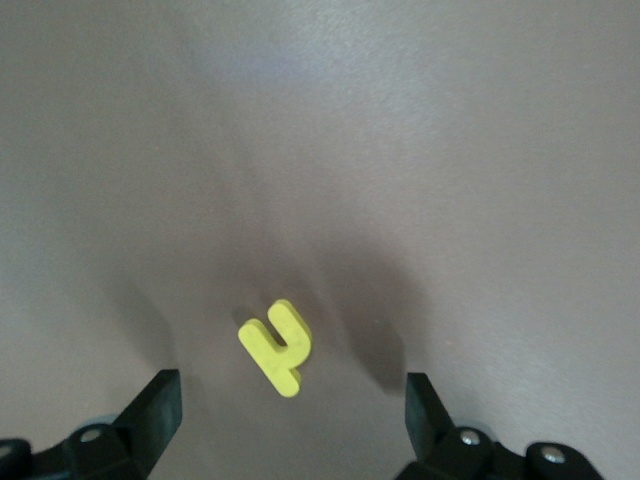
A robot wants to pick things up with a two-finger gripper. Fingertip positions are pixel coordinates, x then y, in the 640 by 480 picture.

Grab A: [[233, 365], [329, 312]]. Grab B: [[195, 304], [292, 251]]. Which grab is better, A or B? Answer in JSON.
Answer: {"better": "A", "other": "misses"}

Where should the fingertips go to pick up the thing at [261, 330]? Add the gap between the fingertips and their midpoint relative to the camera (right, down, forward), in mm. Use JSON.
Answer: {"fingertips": [[240, 376], [332, 312]], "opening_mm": 46, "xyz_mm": [-15, 41, 154]}

